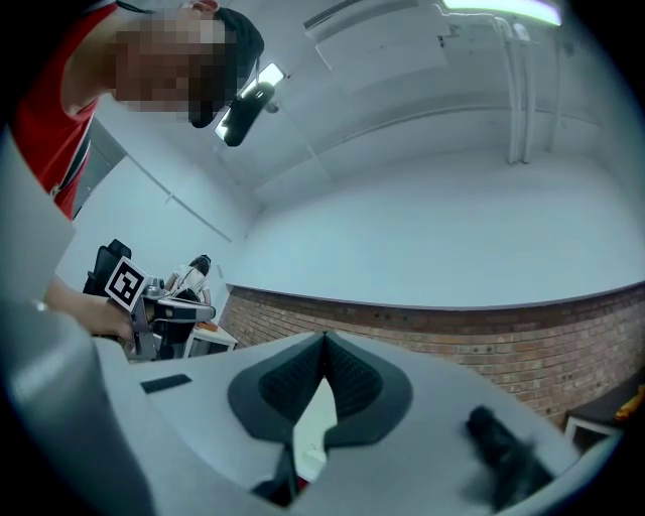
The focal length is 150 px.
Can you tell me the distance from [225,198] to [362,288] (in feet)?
9.331

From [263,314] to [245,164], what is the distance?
254.4cm

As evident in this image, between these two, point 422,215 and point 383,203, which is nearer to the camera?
point 422,215

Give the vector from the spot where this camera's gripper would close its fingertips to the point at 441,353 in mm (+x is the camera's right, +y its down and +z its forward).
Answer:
(709, 514, 579)

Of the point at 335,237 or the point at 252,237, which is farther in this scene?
the point at 252,237

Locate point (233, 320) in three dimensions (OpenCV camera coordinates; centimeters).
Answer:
(-127.7, 87.9, 186.4)

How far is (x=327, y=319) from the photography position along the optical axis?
1.212 metres

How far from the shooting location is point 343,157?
71.07 inches

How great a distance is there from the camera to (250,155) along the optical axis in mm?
2137

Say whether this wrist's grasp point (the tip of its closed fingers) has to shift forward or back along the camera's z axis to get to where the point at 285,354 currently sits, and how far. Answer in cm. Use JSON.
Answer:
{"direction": "back", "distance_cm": 3.2}

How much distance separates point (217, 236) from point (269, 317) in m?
1.794

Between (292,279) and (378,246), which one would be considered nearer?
(378,246)

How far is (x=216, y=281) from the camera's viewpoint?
2.214 meters

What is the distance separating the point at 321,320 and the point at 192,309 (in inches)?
44.75

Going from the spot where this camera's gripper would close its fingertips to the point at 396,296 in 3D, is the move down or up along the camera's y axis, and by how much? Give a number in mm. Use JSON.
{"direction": "down", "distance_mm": 192}

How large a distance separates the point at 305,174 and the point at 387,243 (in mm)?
1755

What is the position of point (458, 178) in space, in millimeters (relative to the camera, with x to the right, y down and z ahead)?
(1262, -752, 1063)

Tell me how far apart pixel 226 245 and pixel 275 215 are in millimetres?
1045

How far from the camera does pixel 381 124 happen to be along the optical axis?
1328mm

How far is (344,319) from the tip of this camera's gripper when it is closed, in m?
1.130

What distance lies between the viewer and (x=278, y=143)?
1.890 meters

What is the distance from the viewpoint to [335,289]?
3.826 ft

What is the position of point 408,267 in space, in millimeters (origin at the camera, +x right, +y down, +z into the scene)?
(573, 62, 956)

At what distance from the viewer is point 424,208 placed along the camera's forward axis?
111.7 centimetres

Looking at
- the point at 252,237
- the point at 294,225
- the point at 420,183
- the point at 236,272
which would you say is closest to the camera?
the point at 420,183

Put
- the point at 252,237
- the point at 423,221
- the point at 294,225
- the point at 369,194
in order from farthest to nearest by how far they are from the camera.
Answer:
the point at 252,237 > the point at 294,225 > the point at 369,194 > the point at 423,221

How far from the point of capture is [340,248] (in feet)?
4.488
